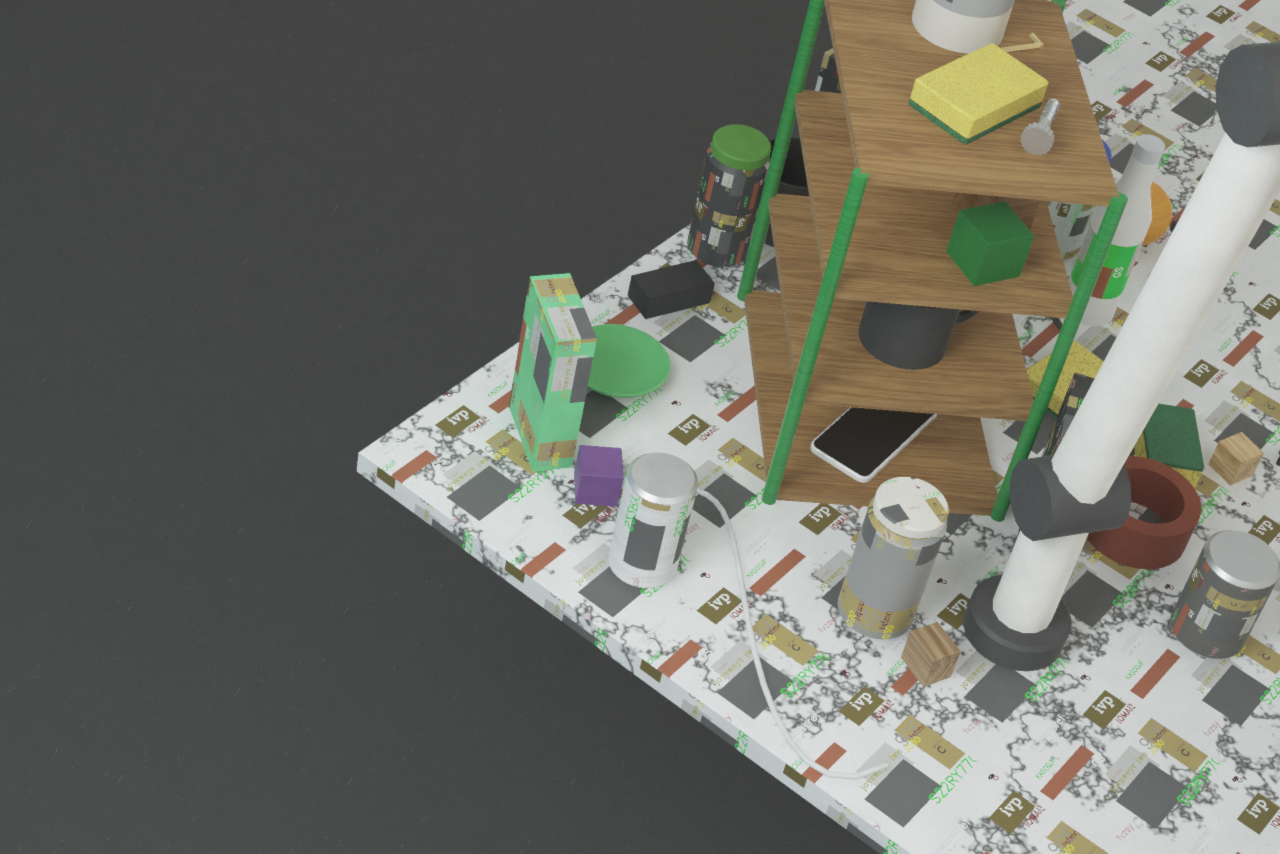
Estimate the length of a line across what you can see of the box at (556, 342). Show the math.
True size: about 19.7 cm
Edge pixels: (536, 470), (568, 273)
Size in pixels = sqrt((568 - 536)^2 + (470 - 273)^2) = 200 px
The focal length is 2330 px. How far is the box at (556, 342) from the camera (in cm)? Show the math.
Depth = focal length * true size / size in pixels = 2330 * 19.7 / 200 = 229.5 cm
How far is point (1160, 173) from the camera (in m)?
2.794
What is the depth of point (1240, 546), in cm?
219.1
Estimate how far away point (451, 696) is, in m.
2.862
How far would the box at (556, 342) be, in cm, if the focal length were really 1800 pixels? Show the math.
Depth = focal length * true size / size in pixels = 1800 * 19.7 / 200 = 177.3 cm
